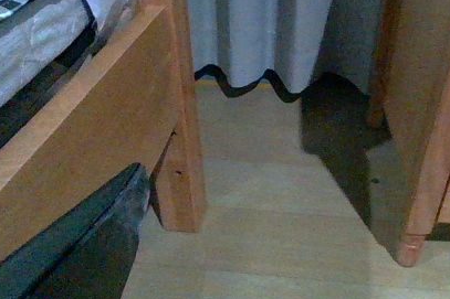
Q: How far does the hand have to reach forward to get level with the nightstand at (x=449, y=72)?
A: About 329 mm along the axis.
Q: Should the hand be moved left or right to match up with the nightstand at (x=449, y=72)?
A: Hmm, right.
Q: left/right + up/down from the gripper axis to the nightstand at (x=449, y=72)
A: Move the gripper 166 mm right and 144 mm down.
